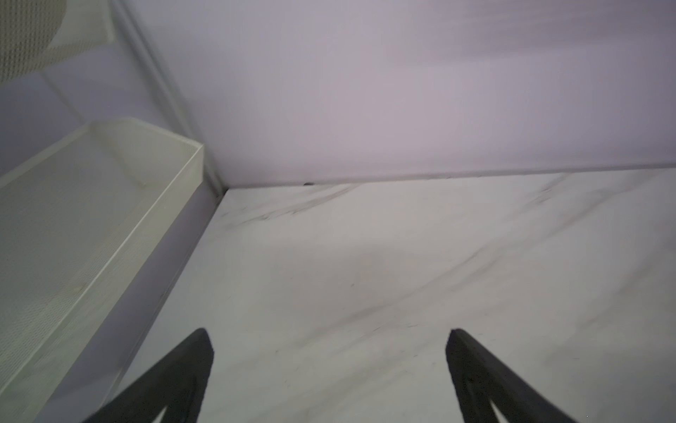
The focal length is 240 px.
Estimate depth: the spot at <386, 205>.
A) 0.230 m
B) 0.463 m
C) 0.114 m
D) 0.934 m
B) 0.463 m
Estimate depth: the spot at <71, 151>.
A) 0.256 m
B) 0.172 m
A) 0.256 m
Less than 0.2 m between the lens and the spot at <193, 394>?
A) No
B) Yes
B) Yes
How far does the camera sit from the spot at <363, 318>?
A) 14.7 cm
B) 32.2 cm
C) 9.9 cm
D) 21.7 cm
B) 32.2 cm
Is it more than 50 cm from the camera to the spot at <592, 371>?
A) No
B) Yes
A) No
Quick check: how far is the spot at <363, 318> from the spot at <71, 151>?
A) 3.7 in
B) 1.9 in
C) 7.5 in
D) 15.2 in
D) 15.2 in
